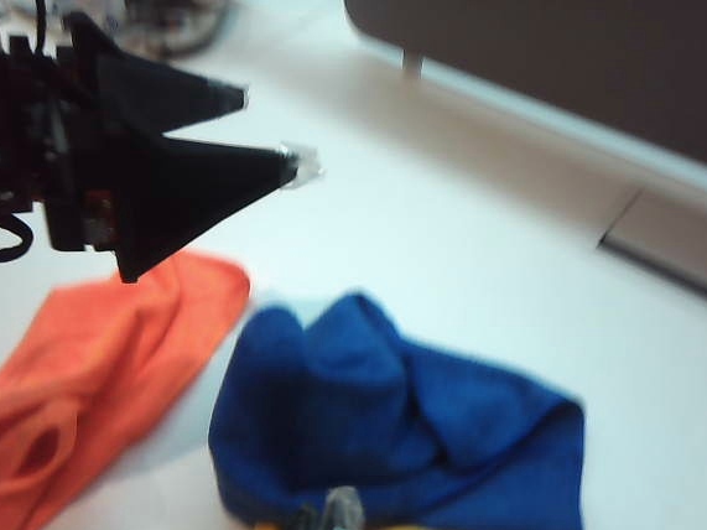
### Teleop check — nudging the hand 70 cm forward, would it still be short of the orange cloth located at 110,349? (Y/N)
N.

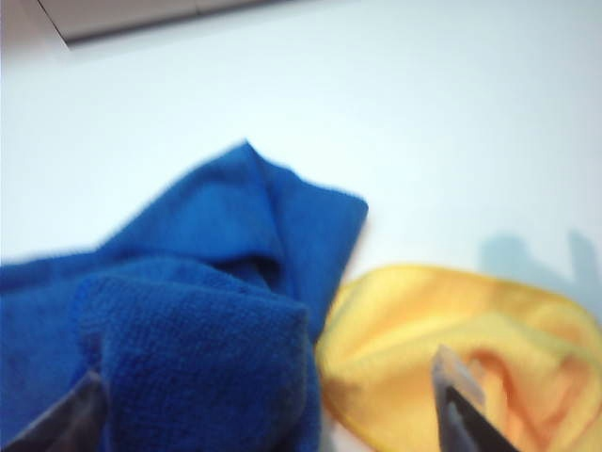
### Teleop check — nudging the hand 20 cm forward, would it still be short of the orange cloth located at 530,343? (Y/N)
N.

